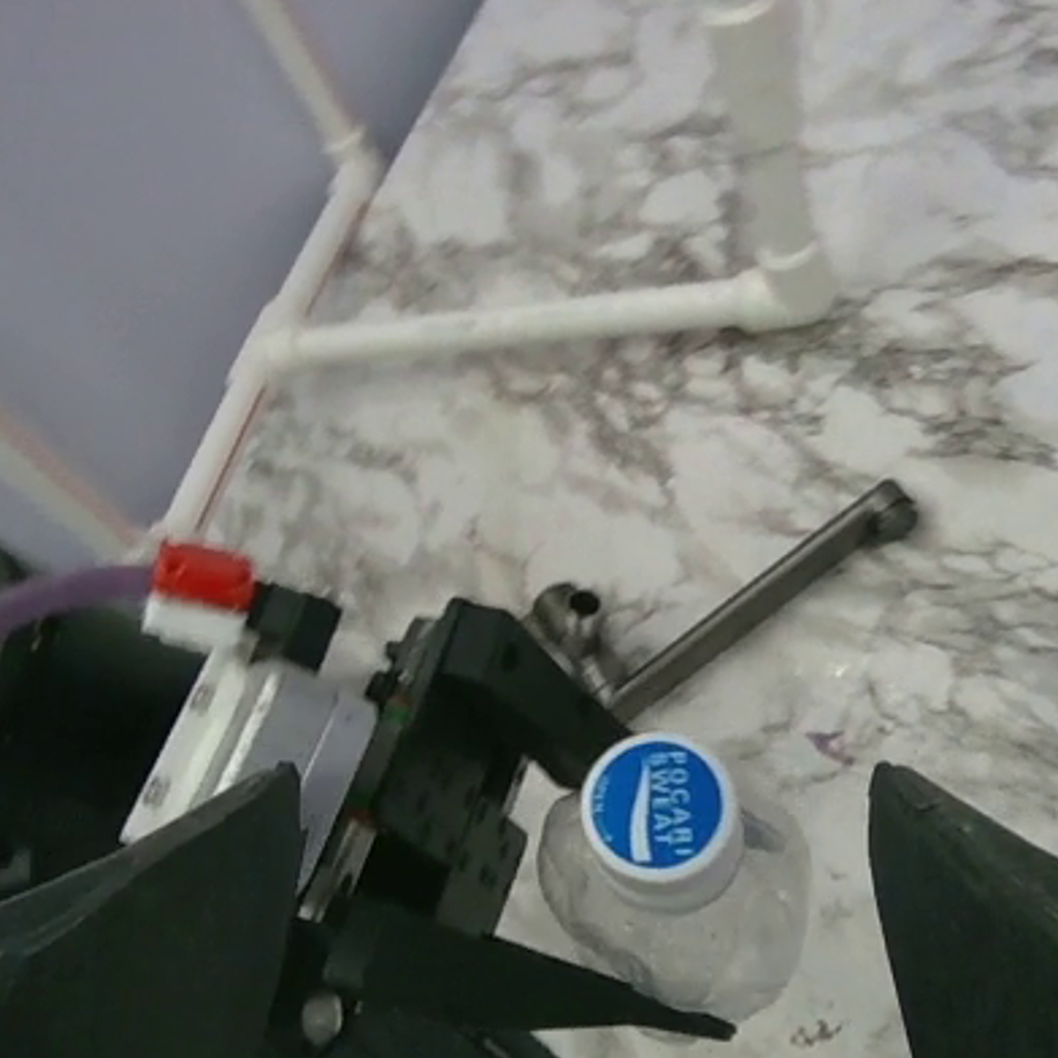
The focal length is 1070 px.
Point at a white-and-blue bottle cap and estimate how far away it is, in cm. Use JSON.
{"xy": [658, 805], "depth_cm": 19.8}
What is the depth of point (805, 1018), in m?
0.493
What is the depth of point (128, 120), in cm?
67.6
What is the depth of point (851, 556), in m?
0.538
